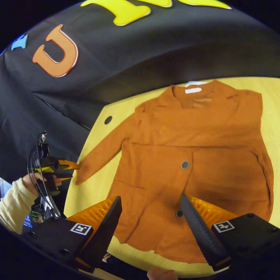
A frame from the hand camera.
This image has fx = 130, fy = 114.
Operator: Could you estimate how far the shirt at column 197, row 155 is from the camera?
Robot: 25.8 cm
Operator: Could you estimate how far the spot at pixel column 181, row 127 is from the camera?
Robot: 30.9 cm
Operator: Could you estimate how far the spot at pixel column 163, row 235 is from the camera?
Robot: 19.0 cm
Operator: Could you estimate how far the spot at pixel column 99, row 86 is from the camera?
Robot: 49.7 cm
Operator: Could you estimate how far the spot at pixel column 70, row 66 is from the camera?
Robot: 35.5 cm
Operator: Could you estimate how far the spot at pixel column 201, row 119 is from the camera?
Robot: 28.8 cm
